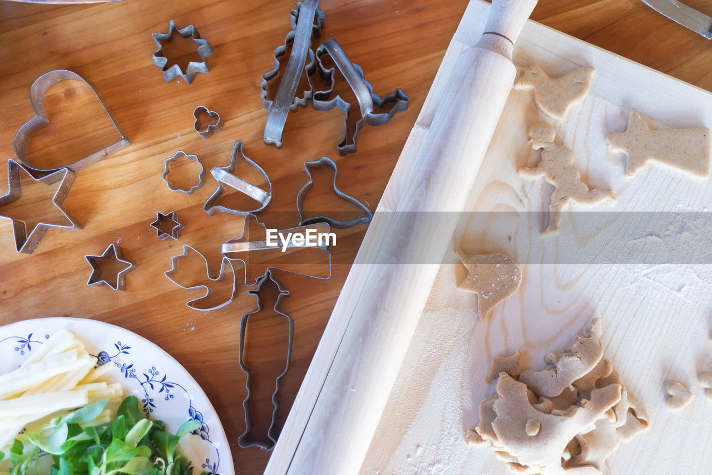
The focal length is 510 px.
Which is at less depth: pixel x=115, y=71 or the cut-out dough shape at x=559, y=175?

the cut-out dough shape at x=559, y=175

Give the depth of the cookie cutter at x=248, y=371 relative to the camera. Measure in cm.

approx. 39.2 cm

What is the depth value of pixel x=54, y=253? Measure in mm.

approx. 412 mm

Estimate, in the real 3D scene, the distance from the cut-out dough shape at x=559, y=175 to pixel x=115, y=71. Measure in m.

approx. 0.366 m

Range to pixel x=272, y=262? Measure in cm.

approx. 40.6 cm

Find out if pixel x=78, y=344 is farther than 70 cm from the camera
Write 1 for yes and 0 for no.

0

